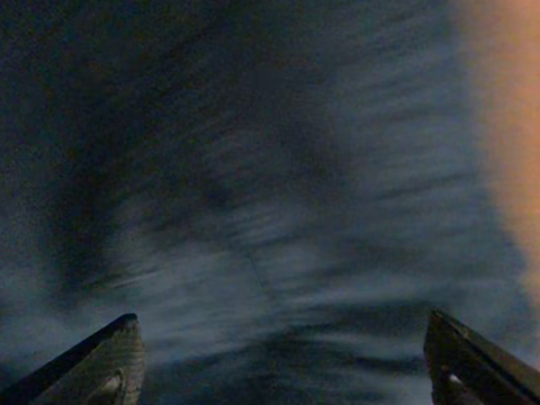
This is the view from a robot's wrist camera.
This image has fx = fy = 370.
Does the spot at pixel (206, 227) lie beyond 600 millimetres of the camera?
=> No
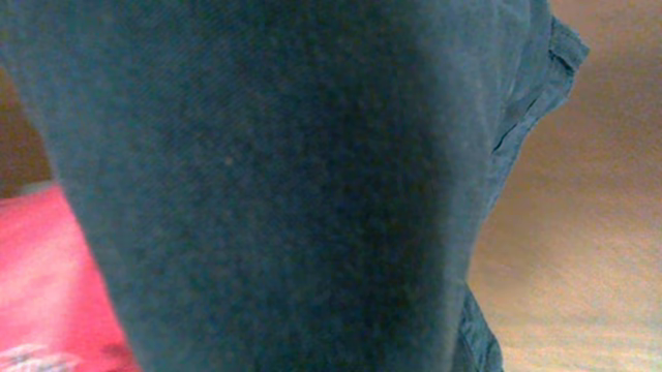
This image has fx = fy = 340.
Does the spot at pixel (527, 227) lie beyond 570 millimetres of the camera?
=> No
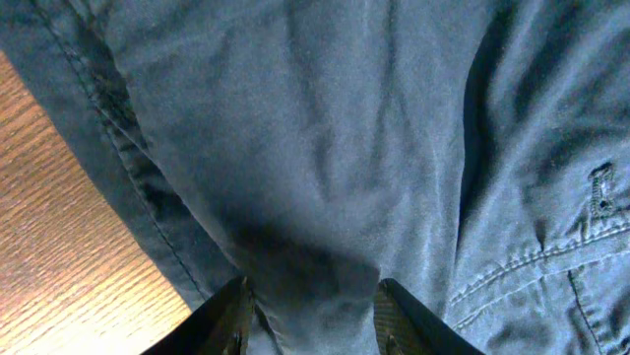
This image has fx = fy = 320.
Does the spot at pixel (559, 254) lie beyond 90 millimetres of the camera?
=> Yes
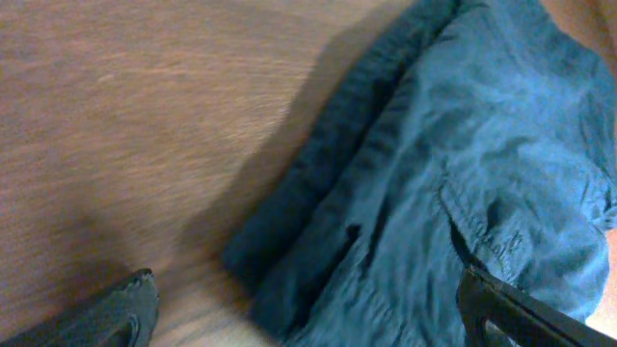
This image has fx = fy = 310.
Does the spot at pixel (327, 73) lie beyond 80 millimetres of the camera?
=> Yes
